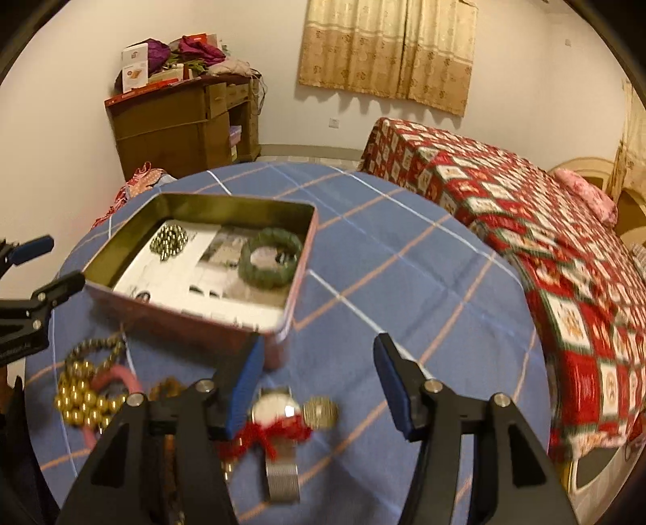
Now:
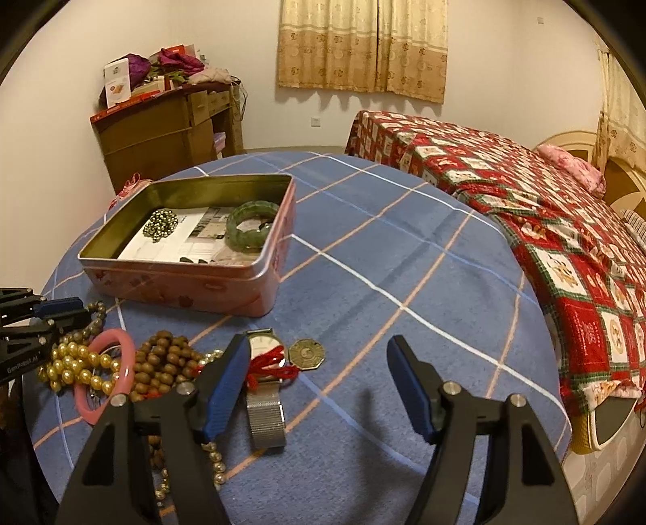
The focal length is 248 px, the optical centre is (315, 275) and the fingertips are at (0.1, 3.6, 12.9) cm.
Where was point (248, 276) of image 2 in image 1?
[269, 339]
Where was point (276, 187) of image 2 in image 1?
[296, 214]
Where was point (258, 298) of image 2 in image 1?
[275, 352]
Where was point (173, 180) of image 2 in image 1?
[184, 193]
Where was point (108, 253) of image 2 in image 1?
[113, 268]
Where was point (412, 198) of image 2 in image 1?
[435, 235]
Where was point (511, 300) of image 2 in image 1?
[520, 361]
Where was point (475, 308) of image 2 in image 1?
[486, 368]
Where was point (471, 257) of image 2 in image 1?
[488, 311]
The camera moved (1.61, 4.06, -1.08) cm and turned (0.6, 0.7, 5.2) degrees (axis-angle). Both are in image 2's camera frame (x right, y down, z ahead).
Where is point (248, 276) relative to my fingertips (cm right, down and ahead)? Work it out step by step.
Same point in image 1: (269, 339)
Lens distortion: small
With the camera's turn undone = (269, 339) rotated by (-0.6, -0.7, -5.2) degrees = (272, 346)
Parallax in y = 346 - 276 = 70 px
Pixels from centre = 346 - 275 = 71 px
Depth = (focal length * move down - pixels from centre * move ahead) / parallax = (248 * 4.06 - 71 * (-1.08)) / 70 = (1006.88 - (-76.68)) / 70 = 1083.56 / 70 = 15.5 cm
Right of the camera = (x - centre x) * depth / focal length = (248 - 315) * 15.5 / 248 = -4.2 cm
Down from the camera = (y - centre y) * depth / focal length = (276 - 275) * 15.5 / 248 = 0.1 cm
From the fingertips = (right, down, depth) - fingertips = (-4.2, 0.1, 15.5) - (0.1, 3.6, 12.9) = (-4.3, -3.5, 2.6) cm
Would the fingertips close on that exact spot? no
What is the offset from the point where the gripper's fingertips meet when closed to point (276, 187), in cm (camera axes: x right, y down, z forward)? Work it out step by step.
Same point in image 1: (296, 214)
Lens distortion: too large to triangulate
Depth by eye ≈ 26.1 cm
Right of the camera ≈ -4.3 cm
Down from the camera ≈ -9.8 cm
From the fingertips = (right, down, depth) - fingertips = (-4.3, -9.8, 26.1) - (0.1, 3.6, 12.9) = (-4.4, -13.4, 13.2) cm
Would the fingertips close on that exact spot? no
